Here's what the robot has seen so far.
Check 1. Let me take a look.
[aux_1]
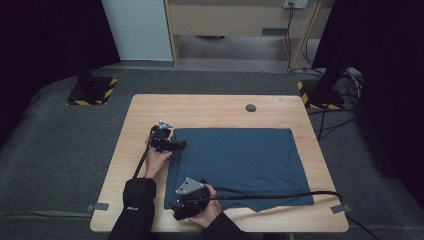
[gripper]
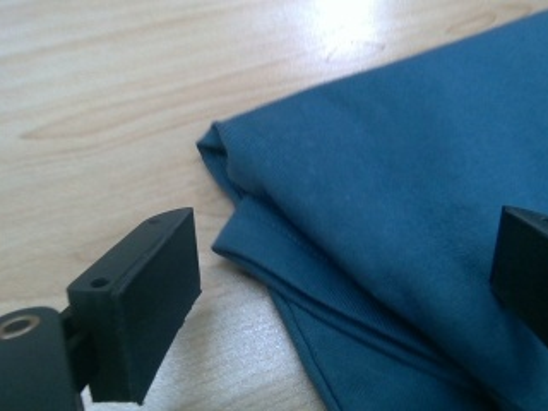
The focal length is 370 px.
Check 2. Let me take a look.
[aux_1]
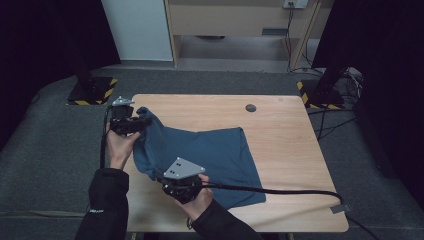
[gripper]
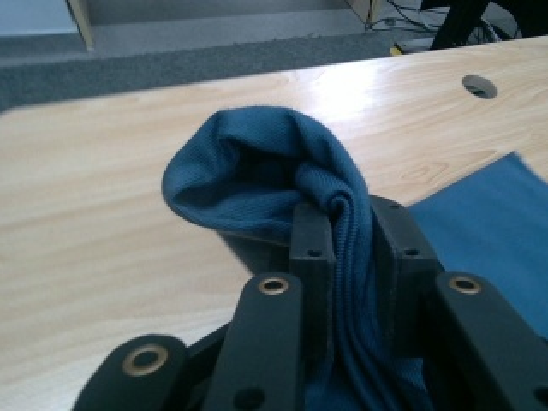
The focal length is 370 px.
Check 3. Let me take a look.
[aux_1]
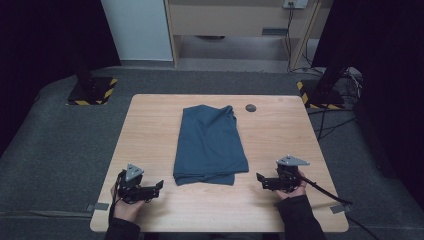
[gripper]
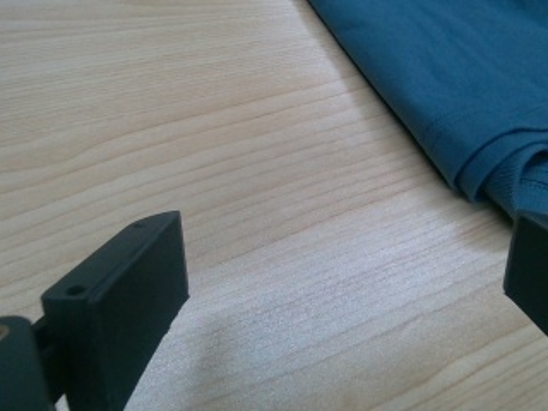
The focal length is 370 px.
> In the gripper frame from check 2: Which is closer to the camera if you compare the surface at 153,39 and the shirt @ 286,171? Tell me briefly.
The shirt @ 286,171, it seems.
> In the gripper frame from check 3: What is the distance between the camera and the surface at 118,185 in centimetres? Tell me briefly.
Looks like 16.0 cm.
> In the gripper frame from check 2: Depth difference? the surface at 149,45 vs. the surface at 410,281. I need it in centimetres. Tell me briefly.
The surface at 149,45 sits 133.4 cm further back.
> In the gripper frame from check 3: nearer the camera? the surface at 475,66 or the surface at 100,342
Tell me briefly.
The surface at 100,342 is nearer.
